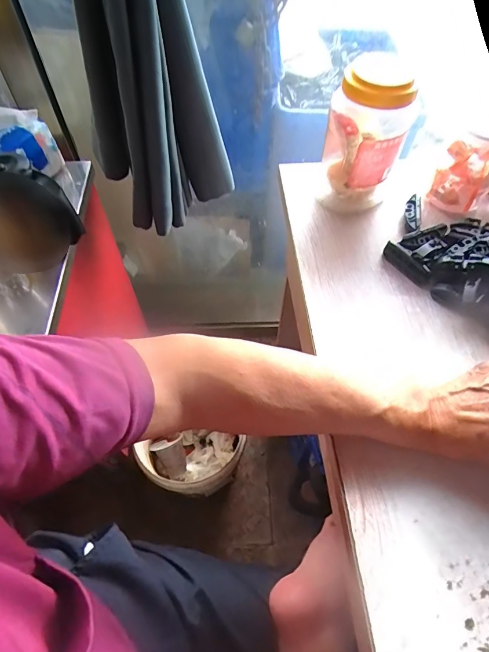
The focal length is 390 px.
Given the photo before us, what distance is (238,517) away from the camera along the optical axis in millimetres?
1032

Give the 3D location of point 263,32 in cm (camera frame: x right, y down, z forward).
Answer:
(3.6, -56.4, 74.8)

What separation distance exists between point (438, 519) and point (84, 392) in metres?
0.312

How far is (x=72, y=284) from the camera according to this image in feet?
3.630

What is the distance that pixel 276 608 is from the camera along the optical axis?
1.482 feet

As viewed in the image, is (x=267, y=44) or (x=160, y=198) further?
(x=267, y=44)

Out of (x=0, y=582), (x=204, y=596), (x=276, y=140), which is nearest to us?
(x=0, y=582)

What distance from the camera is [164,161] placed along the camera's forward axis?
565mm

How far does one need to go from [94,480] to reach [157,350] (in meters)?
1.064

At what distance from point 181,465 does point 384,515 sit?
79.4 centimetres

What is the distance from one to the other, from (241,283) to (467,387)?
3.597 ft

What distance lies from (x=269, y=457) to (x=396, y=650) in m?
0.856

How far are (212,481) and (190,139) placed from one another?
2.266ft

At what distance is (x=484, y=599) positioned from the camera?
0.306m

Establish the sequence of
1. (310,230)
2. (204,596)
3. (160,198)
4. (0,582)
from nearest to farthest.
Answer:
1. (0,582)
2. (204,596)
3. (310,230)
4. (160,198)

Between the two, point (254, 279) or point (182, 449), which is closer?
point (182, 449)

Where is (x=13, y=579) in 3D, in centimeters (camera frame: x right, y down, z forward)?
(-12.8, 14.1, 21.7)

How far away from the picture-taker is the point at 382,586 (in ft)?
1.014

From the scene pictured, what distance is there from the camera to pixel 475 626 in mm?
295

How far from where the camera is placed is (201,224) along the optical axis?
126.6 cm

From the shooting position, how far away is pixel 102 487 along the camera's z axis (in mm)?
1201

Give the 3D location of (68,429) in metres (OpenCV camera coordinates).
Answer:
(-0.107, 0.063, 0.237)

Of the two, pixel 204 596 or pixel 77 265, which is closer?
pixel 204 596
